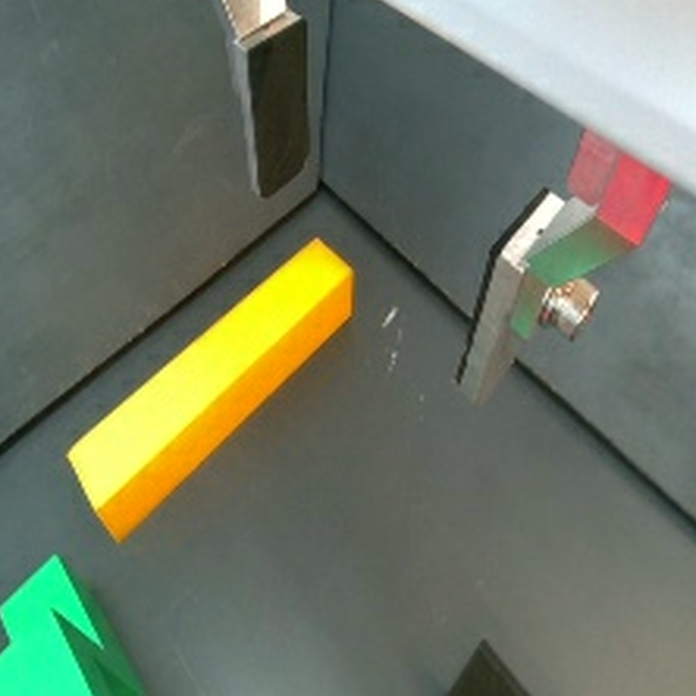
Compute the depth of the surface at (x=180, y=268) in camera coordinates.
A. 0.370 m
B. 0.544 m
A. 0.370 m
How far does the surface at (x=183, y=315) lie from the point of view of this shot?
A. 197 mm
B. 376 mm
B. 376 mm
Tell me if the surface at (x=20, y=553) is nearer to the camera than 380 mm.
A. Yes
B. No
A. Yes
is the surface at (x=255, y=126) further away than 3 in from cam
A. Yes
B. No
A. Yes
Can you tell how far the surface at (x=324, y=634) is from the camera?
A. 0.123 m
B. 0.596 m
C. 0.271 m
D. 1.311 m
C. 0.271 m
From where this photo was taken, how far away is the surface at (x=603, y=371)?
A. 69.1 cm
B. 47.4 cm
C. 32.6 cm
C. 32.6 cm
